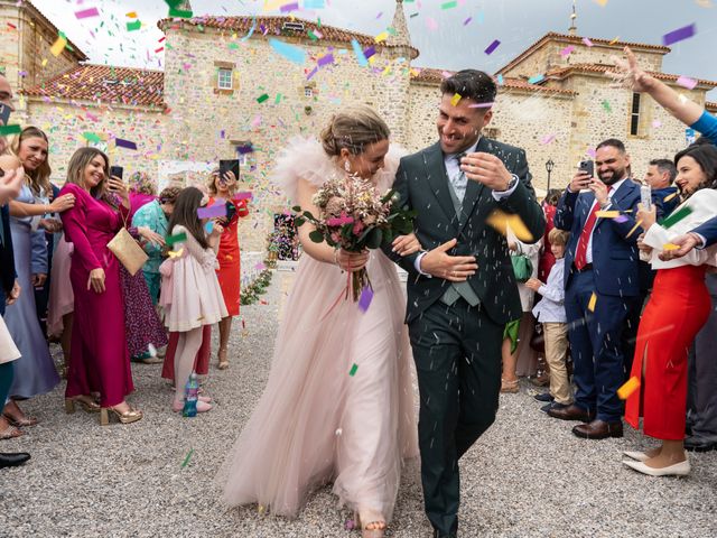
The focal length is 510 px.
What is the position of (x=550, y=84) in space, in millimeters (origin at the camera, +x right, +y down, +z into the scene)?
(10163, -9748, 27172)

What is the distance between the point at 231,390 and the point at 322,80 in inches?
866

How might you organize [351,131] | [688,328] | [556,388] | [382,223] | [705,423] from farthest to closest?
1. [556,388]
2. [705,423]
3. [688,328]
4. [351,131]
5. [382,223]

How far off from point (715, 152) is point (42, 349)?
560 centimetres

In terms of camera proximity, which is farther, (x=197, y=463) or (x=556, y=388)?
(x=556, y=388)

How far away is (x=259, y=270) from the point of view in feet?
50.3

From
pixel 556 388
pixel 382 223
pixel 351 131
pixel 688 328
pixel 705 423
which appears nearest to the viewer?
pixel 382 223

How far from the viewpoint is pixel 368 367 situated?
2.81m

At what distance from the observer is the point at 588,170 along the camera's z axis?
4371 mm

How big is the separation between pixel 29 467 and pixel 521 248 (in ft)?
15.8

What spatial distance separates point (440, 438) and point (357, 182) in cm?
132

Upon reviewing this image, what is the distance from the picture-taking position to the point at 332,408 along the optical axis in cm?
299

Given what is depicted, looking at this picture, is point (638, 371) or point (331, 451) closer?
point (331, 451)

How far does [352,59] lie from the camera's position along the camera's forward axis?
80.9 ft

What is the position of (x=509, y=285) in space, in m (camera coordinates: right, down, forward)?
(0.77, 0.08, 2.61)

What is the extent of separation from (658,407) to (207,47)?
79.9 feet

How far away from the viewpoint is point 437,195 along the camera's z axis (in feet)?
8.50

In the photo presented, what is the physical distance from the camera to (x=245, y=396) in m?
5.23

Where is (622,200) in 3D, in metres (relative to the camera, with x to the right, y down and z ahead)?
(2.28, -0.60, 4.45)

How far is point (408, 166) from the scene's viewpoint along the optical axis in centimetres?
273

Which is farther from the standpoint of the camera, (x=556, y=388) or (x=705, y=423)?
(x=556, y=388)

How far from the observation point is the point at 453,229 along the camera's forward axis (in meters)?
2.55

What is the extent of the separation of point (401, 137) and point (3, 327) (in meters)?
23.2
